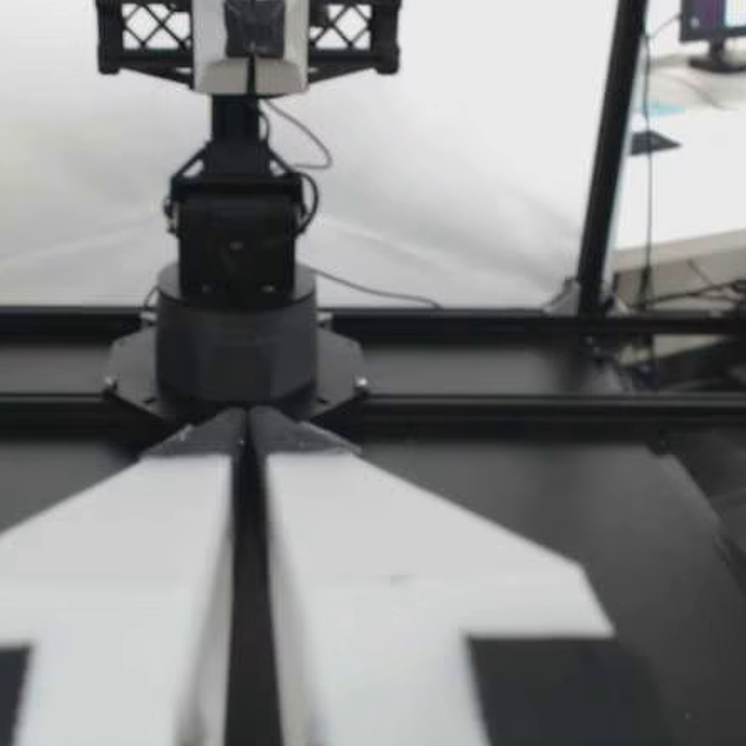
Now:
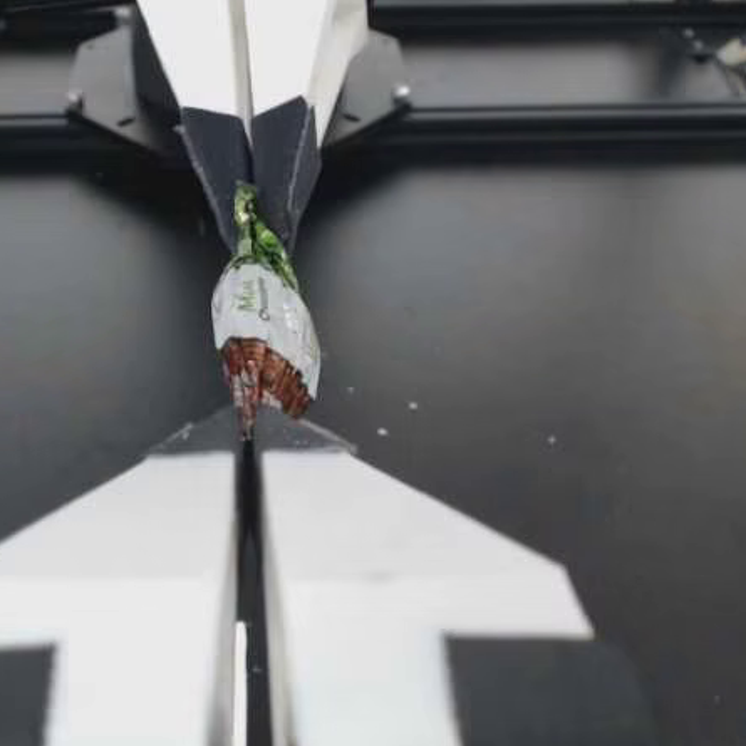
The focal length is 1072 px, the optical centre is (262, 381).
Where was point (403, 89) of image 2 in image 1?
[362, 381]
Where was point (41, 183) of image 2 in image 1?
[80, 446]
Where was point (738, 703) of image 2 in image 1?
out of view
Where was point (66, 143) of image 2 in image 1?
[98, 418]
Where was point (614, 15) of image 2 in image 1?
[532, 326]
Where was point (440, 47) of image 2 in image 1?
[394, 348]
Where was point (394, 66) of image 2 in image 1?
[356, 363]
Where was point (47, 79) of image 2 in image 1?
[85, 366]
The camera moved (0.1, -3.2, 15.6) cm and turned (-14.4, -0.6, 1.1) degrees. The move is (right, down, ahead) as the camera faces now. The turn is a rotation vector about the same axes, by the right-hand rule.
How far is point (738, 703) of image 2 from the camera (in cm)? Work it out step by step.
In image 1: out of view, so can't triangulate
Estimated depth: about 34.2 cm
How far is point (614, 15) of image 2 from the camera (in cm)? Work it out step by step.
In image 1: (532, 326)
Lens distortion: small
Without the rotation = (532, 326) rotated by (14.4, 0.6, -1.1) degrees = (553, 40)
Parallax in x = 553 - 614 = -61 px
Pixels from centre = 553 - 262 = 291 px
Depth = (focal length * move right - pixels from centre * move ahead) / parallax = (1072 * 0.1 - 291 * 15.6) / (-61) = (107.2 - 4539.6) / (-61) = -4432.4 / (-61) = 72.7 cm
